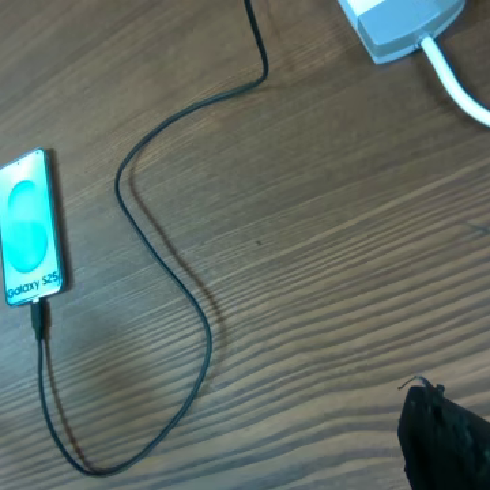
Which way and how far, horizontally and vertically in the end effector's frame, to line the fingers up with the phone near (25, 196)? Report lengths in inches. Left: 6.4 inches; down: 2.6 inches
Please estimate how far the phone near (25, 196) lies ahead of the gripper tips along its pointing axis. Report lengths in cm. Around 33.7 centimetres
